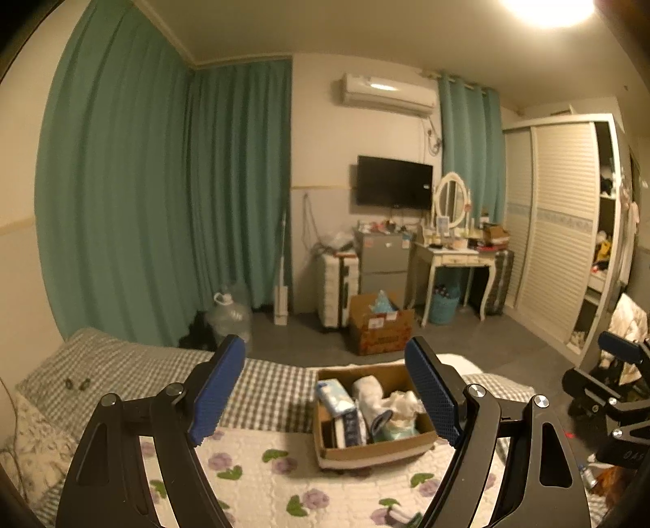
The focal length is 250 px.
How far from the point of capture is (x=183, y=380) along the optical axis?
0.516m

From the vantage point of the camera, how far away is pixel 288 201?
2.090 meters

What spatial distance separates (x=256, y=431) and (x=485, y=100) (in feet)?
10.880

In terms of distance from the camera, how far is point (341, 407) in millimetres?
378

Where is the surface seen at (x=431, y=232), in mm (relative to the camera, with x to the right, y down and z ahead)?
(975, -366, 2080)

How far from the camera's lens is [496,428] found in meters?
0.051

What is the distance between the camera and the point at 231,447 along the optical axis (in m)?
0.374

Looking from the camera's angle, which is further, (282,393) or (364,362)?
(364,362)

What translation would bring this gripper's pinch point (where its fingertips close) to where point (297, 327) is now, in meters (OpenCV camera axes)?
(-0.207, 0.433, 1.963)

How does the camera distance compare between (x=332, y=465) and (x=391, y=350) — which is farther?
(x=391, y=350)

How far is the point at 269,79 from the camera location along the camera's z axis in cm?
174.8

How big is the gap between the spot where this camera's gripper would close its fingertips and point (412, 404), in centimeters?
36.9

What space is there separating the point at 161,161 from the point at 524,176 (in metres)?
3.255

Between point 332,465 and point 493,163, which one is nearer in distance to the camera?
point 332,465

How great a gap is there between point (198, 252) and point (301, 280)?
3.237ft

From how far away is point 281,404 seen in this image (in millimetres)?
491

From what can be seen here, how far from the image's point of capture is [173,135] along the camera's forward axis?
4.973 feet

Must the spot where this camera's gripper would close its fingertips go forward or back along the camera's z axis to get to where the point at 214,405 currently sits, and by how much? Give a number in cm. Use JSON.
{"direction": "back", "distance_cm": 5.4}

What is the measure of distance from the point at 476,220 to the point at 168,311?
288.0cm

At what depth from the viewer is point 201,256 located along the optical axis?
2093 millimetres

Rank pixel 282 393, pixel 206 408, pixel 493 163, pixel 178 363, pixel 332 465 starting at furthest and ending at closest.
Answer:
pixel 493 163 > pixel 178 363 > pixel 282 393 > pixel 332 465 > pixel 206 408

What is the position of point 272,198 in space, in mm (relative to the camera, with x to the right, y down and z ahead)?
(-433, -648, 2099)

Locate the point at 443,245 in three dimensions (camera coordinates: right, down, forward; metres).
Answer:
(1.057, -0.240, 2.004)

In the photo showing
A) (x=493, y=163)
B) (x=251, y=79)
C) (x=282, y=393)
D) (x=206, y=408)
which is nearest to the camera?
(x=206, y=408)

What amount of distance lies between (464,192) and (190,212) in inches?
100.58

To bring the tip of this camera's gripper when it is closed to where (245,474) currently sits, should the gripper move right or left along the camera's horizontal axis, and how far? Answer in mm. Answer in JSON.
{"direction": "left", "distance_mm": 137}

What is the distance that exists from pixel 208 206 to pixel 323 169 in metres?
1.067
